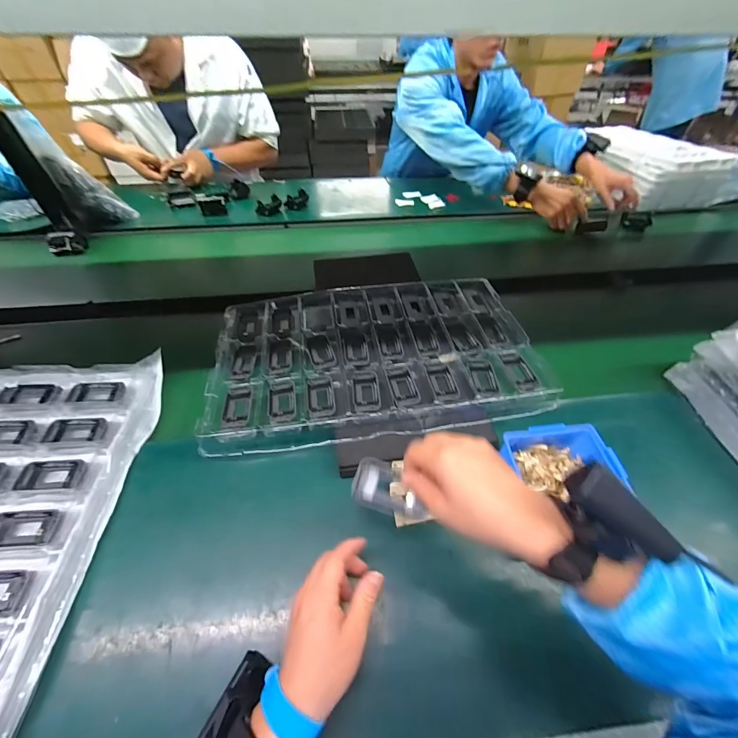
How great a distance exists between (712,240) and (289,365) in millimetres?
1538

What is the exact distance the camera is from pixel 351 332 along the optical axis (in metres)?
0.579

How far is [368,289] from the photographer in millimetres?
650

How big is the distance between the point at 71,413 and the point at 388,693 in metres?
0.533

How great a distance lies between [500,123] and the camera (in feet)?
3.680

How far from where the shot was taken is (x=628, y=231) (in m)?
0.985

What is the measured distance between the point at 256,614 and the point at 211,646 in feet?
0.155

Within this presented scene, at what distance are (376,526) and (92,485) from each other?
0.349 meters

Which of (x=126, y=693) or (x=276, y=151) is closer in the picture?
(x=126, y=693)

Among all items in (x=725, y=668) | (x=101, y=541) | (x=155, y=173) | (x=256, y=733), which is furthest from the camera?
(x=155, y=173)

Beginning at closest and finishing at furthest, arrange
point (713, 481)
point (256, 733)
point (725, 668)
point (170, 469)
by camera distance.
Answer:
point (725, 668)
point (256, 733)
point (170, 469)
point (713, 481)

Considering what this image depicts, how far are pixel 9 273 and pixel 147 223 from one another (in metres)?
0.327

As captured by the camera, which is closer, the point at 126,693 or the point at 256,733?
the point at 256,733

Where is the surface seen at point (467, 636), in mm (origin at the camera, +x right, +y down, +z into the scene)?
(103, 280, 348)

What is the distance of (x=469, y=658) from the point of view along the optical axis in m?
0.338

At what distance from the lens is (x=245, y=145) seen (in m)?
1.127

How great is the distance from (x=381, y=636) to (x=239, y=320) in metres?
0.524

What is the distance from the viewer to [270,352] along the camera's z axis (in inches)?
21.74

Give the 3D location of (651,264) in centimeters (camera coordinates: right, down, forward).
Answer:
(91.4, -33.7, 107.9)

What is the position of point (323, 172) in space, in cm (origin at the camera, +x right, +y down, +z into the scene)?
(-33.5, -145.1, 245.6)

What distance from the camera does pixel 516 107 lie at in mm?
1072

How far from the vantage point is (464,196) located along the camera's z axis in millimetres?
1161
